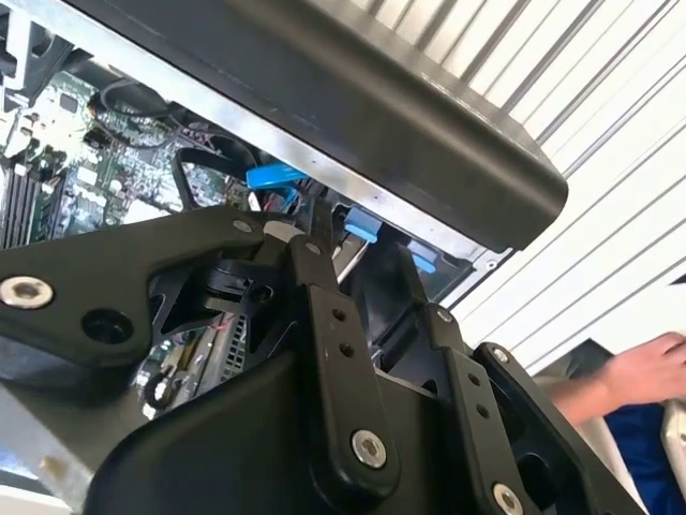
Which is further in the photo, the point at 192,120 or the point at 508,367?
the point at 192,120

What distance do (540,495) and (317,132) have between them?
0.125m

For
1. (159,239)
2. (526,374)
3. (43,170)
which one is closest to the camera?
(159,239)

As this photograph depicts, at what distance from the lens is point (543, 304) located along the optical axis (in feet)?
1.386

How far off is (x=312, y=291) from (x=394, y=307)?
0.045 metres

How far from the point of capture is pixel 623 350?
0.616 m

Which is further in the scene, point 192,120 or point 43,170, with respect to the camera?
point 43,170

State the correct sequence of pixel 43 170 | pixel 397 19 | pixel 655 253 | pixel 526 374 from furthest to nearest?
pixel 655 253
pixel 43 170
pixel 397 19
pixel 526 374

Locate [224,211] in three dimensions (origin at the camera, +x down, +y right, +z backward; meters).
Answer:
(-0.012, -0.031, -0.113)

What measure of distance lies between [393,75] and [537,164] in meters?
0.068

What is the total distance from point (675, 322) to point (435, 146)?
1.992 feet

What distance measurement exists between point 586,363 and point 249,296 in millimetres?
702

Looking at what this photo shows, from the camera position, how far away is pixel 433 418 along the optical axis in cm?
8.8

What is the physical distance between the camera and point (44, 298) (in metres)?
0.064

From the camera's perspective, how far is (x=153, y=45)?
135mm

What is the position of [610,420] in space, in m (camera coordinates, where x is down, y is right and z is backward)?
(0.295, 0.484, -0.755)

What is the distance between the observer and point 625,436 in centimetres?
74.2

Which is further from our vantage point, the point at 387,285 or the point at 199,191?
the point at 199,191

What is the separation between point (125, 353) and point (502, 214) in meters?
0.148

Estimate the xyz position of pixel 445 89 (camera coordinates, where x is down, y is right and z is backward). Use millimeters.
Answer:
(-62, 39, -158)

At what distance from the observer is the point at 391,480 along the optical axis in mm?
62

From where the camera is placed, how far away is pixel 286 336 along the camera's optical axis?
0.097 meters

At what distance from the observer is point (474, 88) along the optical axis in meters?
0.296
